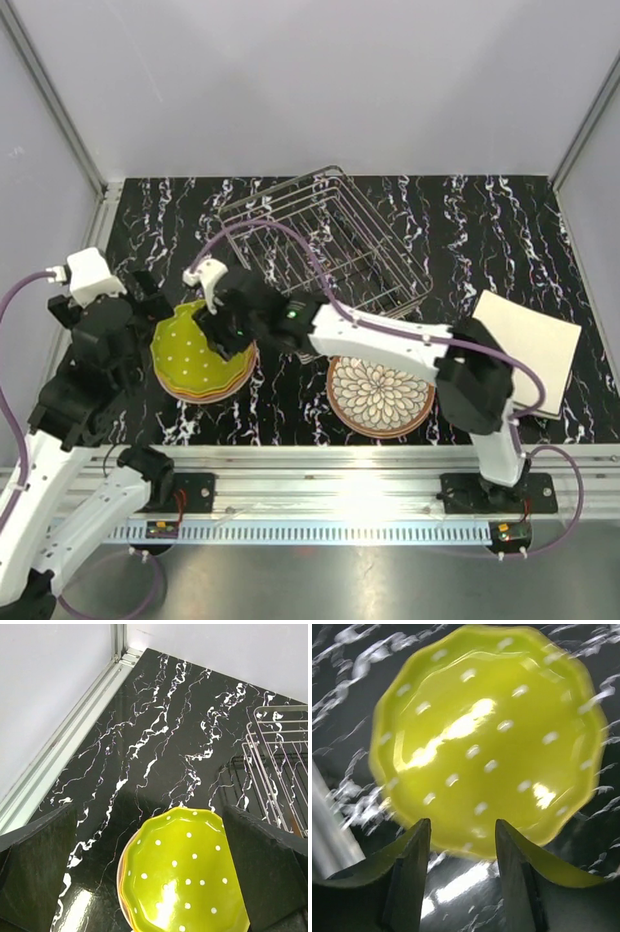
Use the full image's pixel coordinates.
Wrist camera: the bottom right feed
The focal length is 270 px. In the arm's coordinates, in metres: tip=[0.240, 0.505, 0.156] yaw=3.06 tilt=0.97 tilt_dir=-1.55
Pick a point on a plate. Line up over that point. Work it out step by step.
Plate: pixel (489, 740)
Where the gripper would land: (479, 821)
Error right in the image ≈ 0.011 m
Error up in the image ≈ 0.071 m
Image right, in the arm's axes = (cos(yaw), sin(yaw)) = (cos(3.06), sin(3.06)) = (-0.997, 0.082)
Image up, in the arm's axes = (-sin(yaw), cos(yaw)) = (-0.082, -0.997)
Move = error right × image right + error up × image up = 0.011 × (-0.997, 0.082) + 0.071 × (-0.082, -0.997) = (-0.017, -0.070) m
Target = tip + move = (0.240, 0.505) + (-0.017, -0.070) = (0.223, 0.435) m
Distance to move = √((-0.017)² + (-0.070)²) = 0.072 m
Lined up before the move (within 0.02 m)? 0.072 ≥ 0.02, so no
